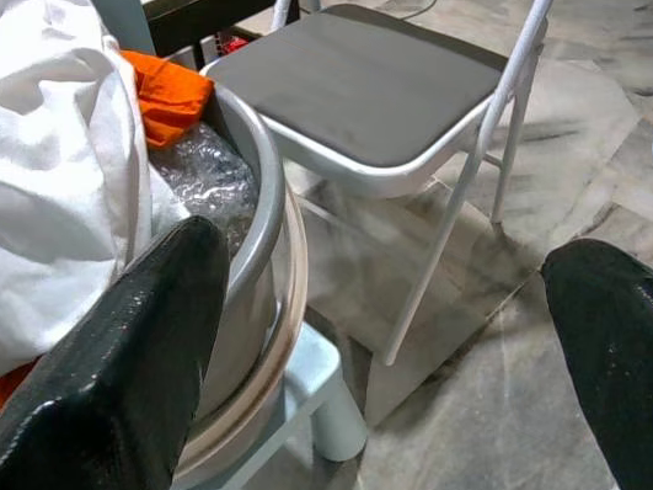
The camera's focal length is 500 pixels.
- the spot at pixel (220, 196) range from camera: 38.7 cm
- the spot at pixel (486, 336) range from camera: 90.1 cm
- the spot at pixel (525, 424) range from camera: 80.2 cm
- the spot at pixel (183, 280) range from camera: 7.9 cm
